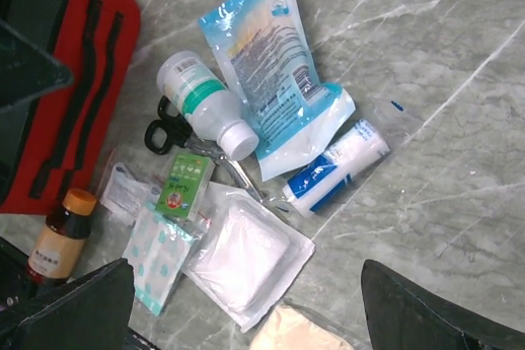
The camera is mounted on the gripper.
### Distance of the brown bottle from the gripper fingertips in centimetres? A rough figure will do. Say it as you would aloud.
Thirty-one centimetres.

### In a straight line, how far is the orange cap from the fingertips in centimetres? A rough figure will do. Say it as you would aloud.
Thirty centimetres.

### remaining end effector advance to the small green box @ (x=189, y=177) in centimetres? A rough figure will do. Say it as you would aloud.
Seventeen centimetres.

